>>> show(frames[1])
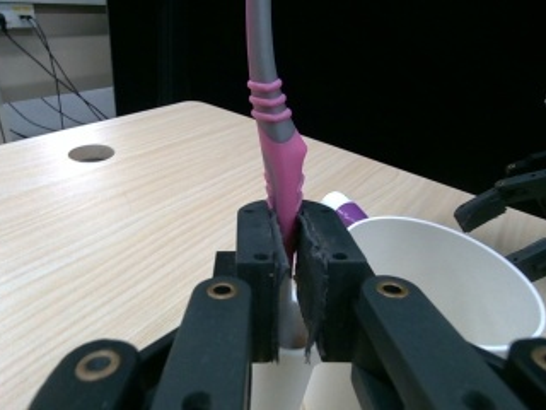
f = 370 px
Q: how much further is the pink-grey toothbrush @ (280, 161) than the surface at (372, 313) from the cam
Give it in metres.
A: 0.027m.
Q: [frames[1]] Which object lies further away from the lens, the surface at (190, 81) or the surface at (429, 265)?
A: The surface at (190, 81).
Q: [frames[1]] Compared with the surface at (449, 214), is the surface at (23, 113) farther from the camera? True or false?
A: True.
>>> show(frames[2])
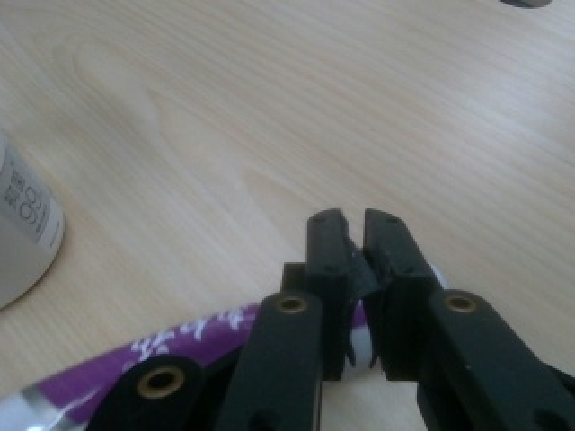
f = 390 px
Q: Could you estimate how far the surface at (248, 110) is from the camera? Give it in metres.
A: 0.222m.
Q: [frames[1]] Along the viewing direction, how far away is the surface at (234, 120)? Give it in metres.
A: 0.571m.
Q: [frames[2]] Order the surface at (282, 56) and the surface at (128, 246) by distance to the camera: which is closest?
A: The surface at (128, 246).
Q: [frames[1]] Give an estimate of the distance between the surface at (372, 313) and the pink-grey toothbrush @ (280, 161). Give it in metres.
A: 0.043m.
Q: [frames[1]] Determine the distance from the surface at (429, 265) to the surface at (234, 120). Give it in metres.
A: 0.441m.
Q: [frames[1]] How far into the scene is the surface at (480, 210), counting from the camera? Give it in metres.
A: 0.323m.
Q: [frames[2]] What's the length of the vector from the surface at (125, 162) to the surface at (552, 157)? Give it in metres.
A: 0.224m.
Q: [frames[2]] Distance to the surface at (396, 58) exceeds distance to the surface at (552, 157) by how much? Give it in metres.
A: 0.047m.
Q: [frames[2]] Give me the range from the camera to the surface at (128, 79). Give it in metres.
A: 0.240m.
